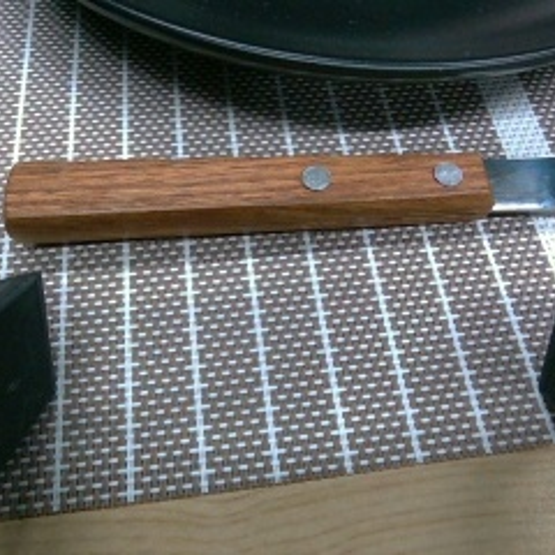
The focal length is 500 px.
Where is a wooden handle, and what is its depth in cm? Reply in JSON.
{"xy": [112, 200], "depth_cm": 9.8}
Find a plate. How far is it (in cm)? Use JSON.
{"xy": [364, 40], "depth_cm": 10.9}
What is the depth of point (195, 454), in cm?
8.9
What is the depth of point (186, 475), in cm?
8.8
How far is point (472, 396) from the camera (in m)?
0.094
